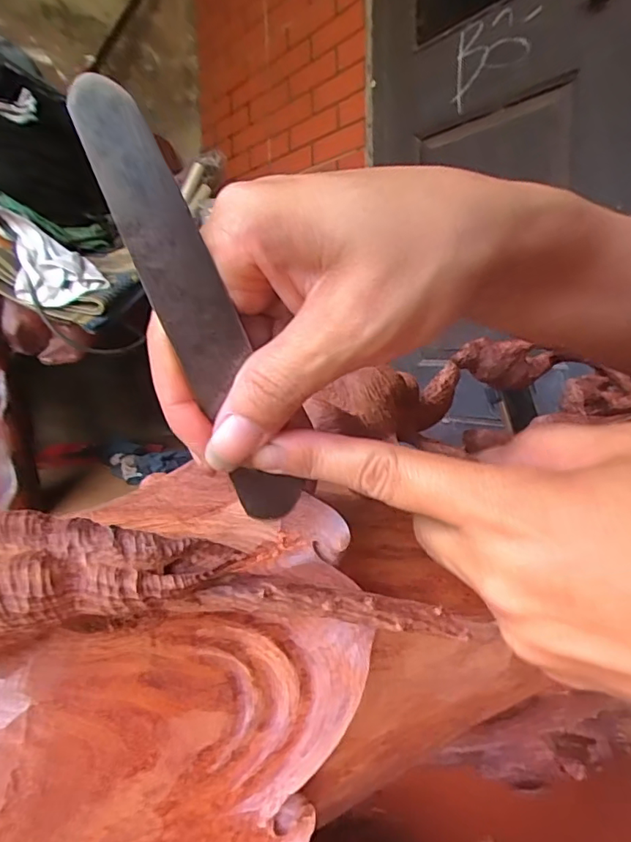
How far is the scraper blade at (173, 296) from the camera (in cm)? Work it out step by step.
Edge pixels: (85, 72), (286, 512)
Physical size ≈ 14.0 cm
Size in pixels = √((286 − 85)² + (512 − 72)²) = 484 px
Focal length ≈ 530 px
Depth = focal length × physical size / size in pixels = 530 × 14.0 / 484 = 15.3 cm
